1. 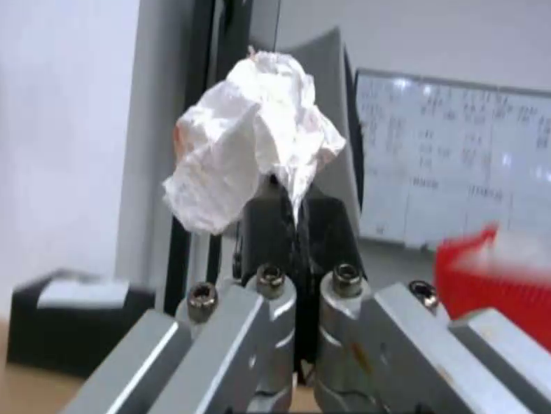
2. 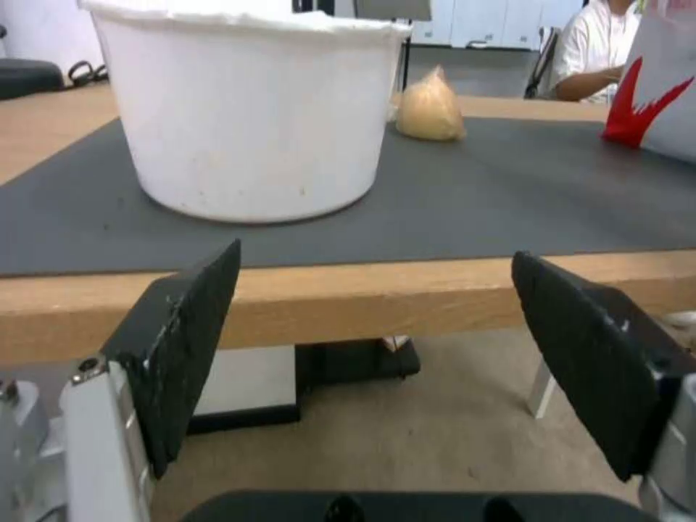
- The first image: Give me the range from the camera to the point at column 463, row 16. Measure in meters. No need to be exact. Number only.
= 2.7
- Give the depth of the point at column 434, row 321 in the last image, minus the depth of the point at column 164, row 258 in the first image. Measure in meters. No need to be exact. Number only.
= -0.7
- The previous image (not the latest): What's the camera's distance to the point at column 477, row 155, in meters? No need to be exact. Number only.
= 2.7
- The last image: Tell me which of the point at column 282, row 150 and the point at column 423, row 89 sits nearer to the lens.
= point at column 282, row 150
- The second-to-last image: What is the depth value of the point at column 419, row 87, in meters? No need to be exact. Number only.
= 2.6
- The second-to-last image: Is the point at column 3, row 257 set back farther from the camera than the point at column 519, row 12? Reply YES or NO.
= NO.
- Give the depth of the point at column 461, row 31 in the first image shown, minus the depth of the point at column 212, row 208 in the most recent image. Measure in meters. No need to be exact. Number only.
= 2.4
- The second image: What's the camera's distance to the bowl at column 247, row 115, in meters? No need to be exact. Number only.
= 0.2
